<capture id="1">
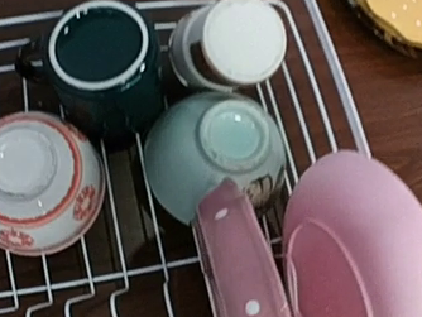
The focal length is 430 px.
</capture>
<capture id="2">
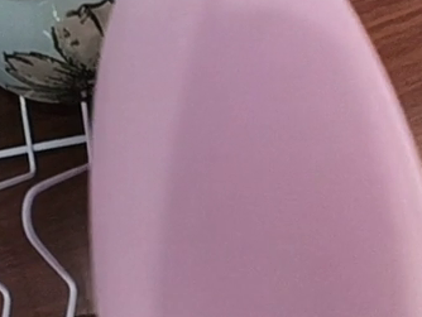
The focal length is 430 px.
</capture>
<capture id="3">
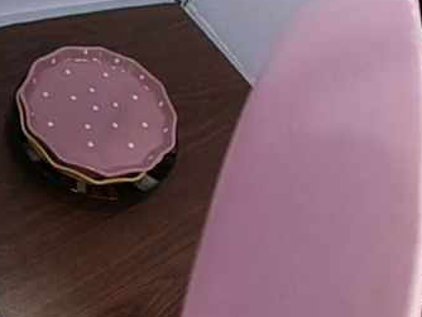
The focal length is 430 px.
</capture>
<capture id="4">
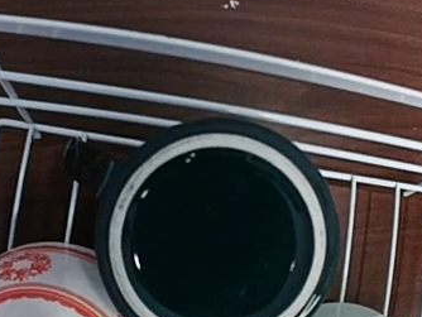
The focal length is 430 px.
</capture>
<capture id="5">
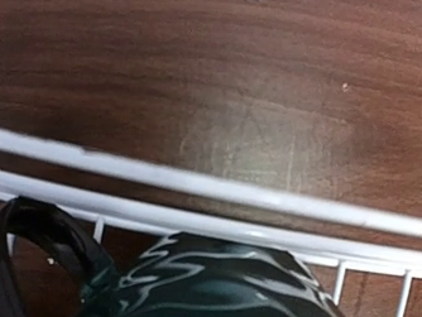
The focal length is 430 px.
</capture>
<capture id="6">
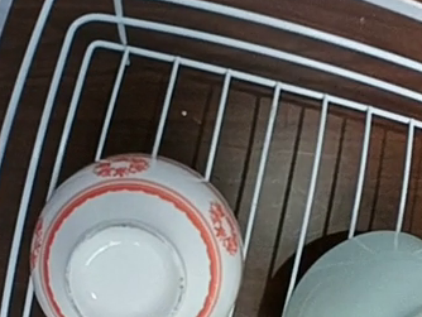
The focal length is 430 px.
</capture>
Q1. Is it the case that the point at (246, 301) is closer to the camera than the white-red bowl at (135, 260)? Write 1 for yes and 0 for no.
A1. 0

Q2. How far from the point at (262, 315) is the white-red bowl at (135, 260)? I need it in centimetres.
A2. ~12.2 centimeters

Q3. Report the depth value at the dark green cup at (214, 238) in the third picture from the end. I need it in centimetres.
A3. ~13.4 centimeters

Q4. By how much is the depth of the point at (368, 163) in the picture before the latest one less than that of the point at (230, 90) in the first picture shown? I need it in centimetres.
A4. 15.2 centimeters

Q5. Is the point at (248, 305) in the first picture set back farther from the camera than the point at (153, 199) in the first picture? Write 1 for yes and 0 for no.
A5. 0

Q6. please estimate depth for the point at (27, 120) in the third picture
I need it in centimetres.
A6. ~42.8 centimeters

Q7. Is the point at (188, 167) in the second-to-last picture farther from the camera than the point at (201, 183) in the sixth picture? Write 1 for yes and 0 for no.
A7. 0

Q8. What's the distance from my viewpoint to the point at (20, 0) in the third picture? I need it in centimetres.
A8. ~57.3 centimeters

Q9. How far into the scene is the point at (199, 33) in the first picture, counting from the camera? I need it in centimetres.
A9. ~29.4 centimeters

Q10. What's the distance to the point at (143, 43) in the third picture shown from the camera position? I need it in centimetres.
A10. ~69.6 centimeters

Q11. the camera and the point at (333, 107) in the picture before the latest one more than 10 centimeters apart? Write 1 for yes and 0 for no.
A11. 1

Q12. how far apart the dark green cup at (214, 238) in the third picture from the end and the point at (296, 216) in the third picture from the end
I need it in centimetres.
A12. ~2.7 centimeters

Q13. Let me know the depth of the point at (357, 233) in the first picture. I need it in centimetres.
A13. ~21.3 centimeters

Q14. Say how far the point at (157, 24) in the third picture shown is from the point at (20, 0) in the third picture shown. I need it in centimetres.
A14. ~25.9 centimeters

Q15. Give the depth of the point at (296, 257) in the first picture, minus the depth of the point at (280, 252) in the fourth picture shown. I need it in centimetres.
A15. 16.0 centimeters

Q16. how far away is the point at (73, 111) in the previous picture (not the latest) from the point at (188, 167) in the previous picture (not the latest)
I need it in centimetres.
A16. ~5.1 centimeters

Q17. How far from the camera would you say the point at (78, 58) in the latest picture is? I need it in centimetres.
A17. ~25.8 centimeters

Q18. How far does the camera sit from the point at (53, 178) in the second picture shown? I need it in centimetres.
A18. ~21.1 centimeters

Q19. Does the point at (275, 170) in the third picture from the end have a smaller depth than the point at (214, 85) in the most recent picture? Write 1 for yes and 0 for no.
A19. 1

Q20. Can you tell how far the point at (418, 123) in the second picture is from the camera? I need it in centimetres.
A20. ~23.3 centimeters

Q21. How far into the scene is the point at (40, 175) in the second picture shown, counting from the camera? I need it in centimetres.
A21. ~21.0 centimeters

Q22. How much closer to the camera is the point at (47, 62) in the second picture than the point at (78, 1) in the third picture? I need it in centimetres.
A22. 52.5 centimeters

